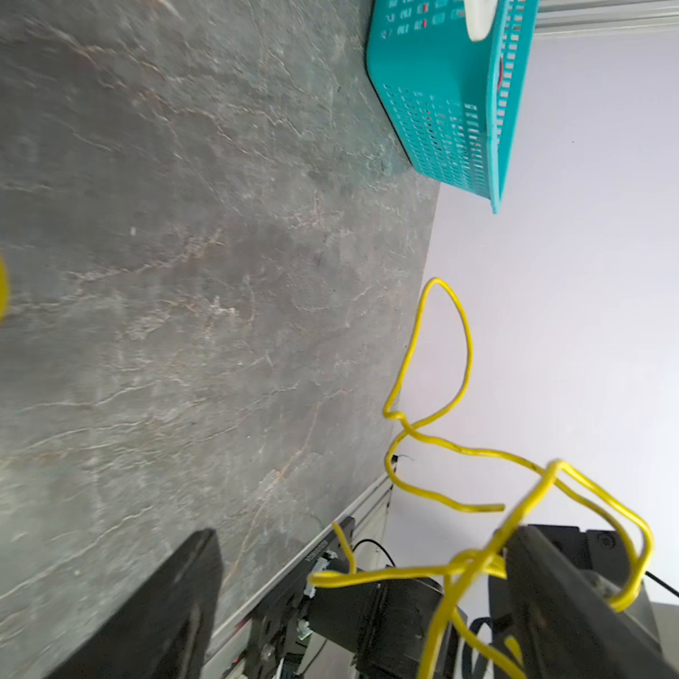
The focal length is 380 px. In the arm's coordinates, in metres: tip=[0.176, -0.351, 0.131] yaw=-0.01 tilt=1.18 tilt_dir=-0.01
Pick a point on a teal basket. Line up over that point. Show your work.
Teal basket: pixel (448, 83)
Where the gripper would land: (41, 432)
Offset right in the image ~ 0.255 m
Offset up in the image ~ 0.114 m
Image right, in the arm's axes = (cos(yaw), sin(yaw)) = (cos(-0.01), sin(-0.01)) = (1.000, -0.010)
Image up, in the arm's axes = (-sin(yaw), cos(yaw)) = (0.010, 1.000)
Move = offset right * image right + offset up * image up = 0.255 * (1.000, -0.010) + 0.114 * (0.010, 1.000) = (0.256, 0.111) m
New position = tip + move = (0.176, -0.351) + (0.256, 0.111) = (0.432, -0.240) m
Distance to move = sqrt(0.256**2 + 0.111**2) = 0.279 m
Lined up to begin with (within 0.02 m)? 0.279 >= 0.02, so no
